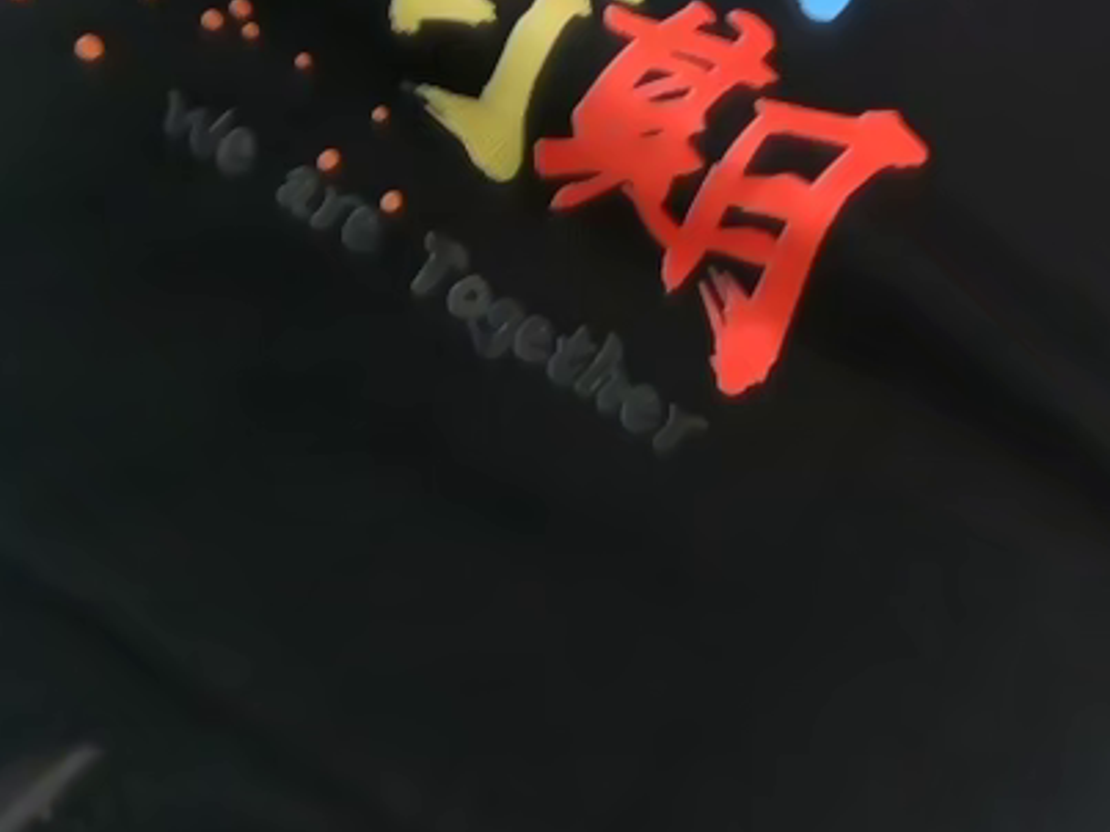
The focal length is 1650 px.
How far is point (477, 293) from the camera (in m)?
0.33
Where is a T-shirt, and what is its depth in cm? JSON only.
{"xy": [662, 307], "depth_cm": 32.7}
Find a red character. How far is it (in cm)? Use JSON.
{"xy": [645, 114], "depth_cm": 31.6}
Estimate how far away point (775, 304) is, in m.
0.32
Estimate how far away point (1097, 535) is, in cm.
31.0
